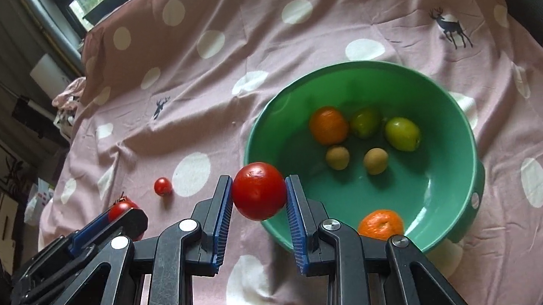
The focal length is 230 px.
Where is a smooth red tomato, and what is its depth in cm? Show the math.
Position in the image: (259, 187)
Endpoints: (259, 162), (259, 220)
Apparent span = 220 - 162 = 58 px
Physical span ≈ 3.0 cm
Distance = focal length · physical span / apparent span = 230 · 3.0 / 58 = 11.9 cm
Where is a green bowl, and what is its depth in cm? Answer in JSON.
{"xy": [434, 185], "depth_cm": 17.6}
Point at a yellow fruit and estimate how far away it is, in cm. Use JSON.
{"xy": [376, 158], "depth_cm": 21.3}
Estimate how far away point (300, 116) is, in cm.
26.4
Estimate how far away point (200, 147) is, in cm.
34.2
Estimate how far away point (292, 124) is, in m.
0.263
